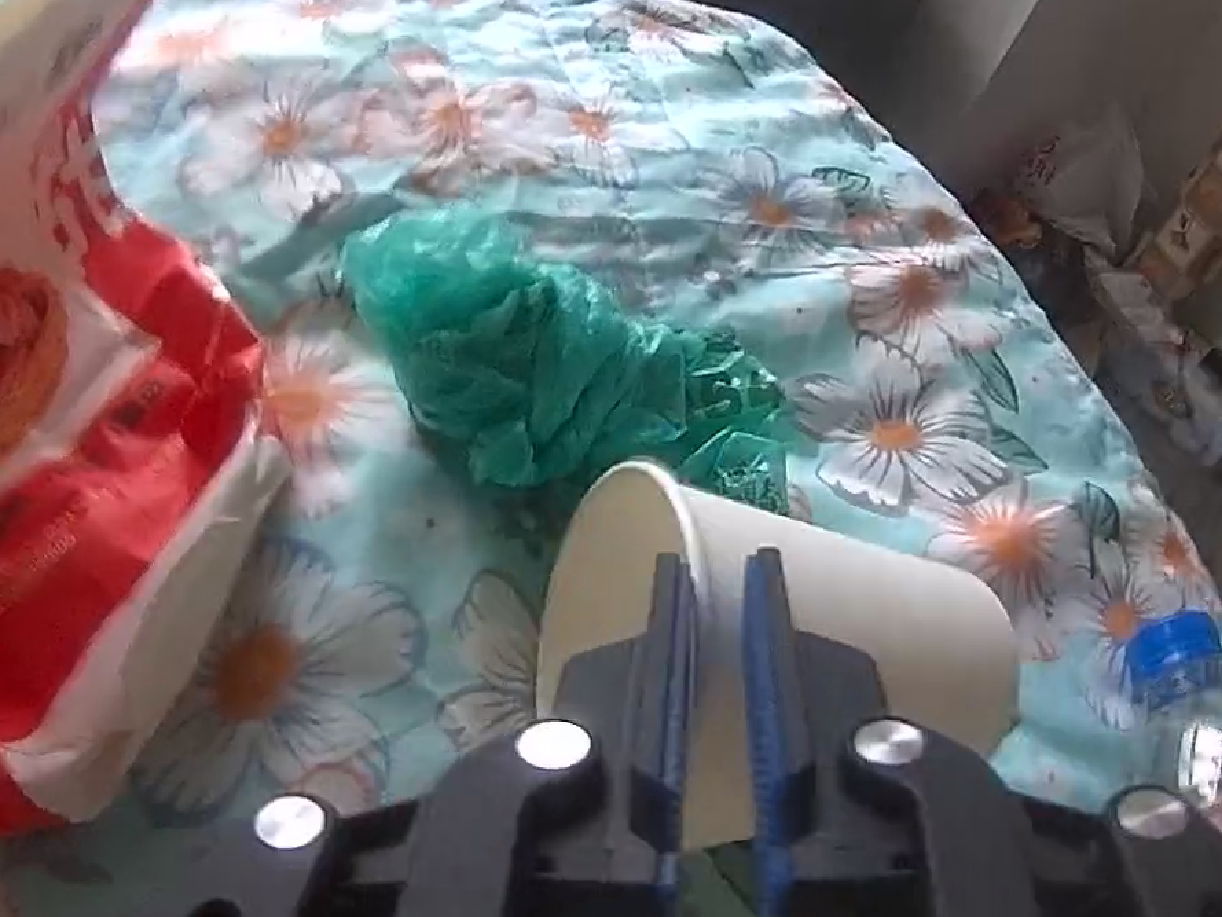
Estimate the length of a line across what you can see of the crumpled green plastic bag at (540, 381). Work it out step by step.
Real size ≈ 11.5 cm
Opposite edges: (341, 279), (784, 507)
Apparent size = √((784 − 341)² + (507 − 279)²) = 498 px
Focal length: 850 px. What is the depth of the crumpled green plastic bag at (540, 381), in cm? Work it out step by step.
Distance = focal length × real size ÷ apparent size = 850 × 11.5 ÷ 498 = 19.6 cm
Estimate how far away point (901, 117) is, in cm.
141.4
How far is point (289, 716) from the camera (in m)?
0.15
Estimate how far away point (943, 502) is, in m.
0.26
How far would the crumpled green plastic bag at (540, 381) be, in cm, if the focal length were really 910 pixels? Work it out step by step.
Distance = focal length × real size ÷ apparent size = 910 × 11.5 ÷ 498 = 21.0 cm
